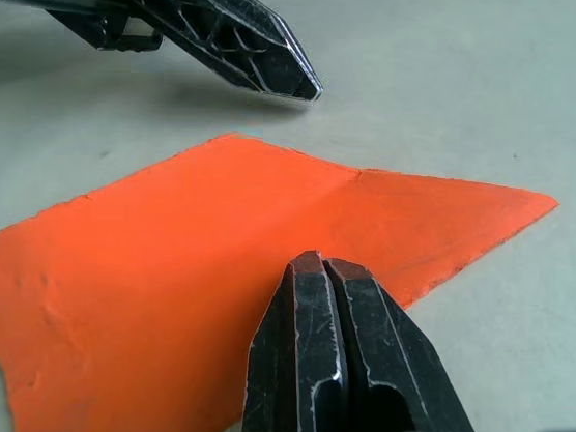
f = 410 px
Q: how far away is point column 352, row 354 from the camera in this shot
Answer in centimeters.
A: 6 cm
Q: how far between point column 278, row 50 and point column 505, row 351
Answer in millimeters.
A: 118 mm
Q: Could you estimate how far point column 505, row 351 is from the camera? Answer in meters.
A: 0.10 m
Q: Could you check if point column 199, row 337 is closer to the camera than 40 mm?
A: no
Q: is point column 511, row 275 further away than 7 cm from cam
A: yes
